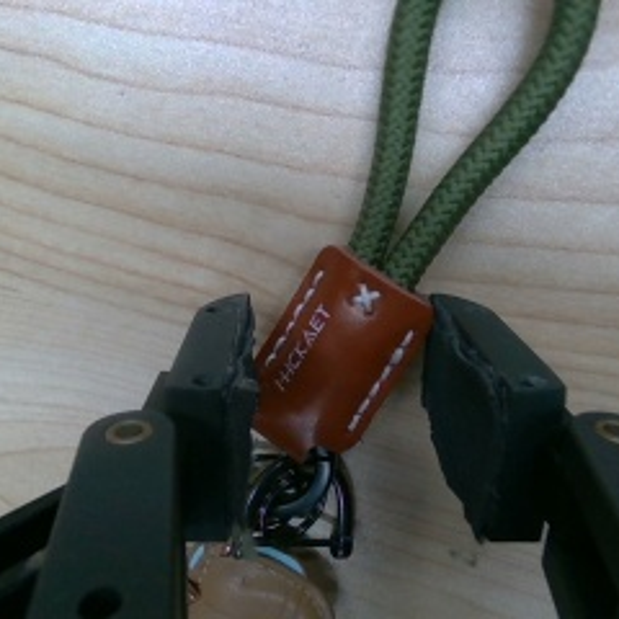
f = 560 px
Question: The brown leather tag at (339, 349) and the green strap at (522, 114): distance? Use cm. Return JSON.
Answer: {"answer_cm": 5.1}

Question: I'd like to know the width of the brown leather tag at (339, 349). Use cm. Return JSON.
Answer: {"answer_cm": 2.0}

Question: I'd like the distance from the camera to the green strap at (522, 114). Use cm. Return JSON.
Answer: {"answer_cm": 9.4}

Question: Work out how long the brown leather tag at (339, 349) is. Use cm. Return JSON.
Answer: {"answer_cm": 3.2}

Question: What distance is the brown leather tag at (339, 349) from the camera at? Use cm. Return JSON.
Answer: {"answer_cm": 8.6}

